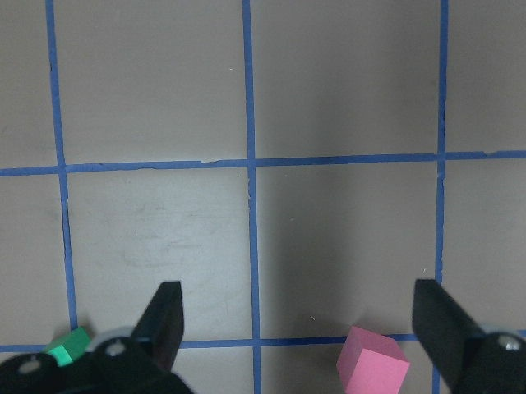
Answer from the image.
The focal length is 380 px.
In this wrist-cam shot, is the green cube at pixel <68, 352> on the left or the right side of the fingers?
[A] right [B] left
B
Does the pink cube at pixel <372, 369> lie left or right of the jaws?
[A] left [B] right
B
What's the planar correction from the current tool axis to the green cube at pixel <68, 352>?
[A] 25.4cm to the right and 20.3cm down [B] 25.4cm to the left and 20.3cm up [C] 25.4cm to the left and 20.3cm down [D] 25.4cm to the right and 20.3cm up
C
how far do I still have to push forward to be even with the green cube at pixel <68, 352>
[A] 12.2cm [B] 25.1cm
B
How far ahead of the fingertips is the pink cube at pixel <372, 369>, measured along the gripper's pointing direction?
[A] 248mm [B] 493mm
A
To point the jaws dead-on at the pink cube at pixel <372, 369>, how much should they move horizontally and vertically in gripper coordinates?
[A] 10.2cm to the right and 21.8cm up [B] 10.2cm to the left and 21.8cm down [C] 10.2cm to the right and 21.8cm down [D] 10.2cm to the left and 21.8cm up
C
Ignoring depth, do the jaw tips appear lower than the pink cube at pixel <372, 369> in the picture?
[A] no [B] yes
A
